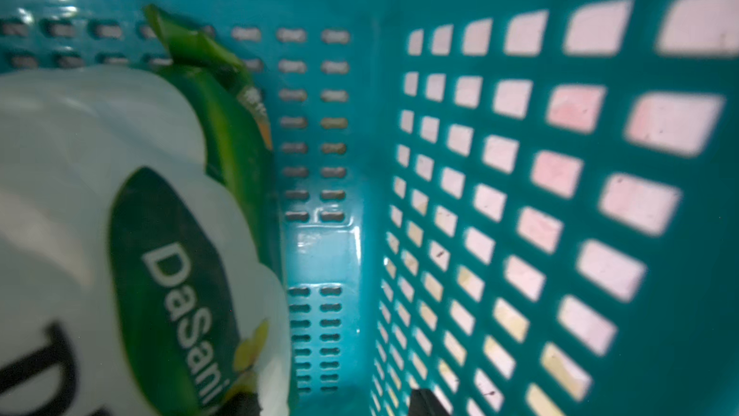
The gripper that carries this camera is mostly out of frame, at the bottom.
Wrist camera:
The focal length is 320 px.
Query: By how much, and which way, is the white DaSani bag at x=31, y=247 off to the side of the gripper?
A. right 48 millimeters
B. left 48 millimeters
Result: B
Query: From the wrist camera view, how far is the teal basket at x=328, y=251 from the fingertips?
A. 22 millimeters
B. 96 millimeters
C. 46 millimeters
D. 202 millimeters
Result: B
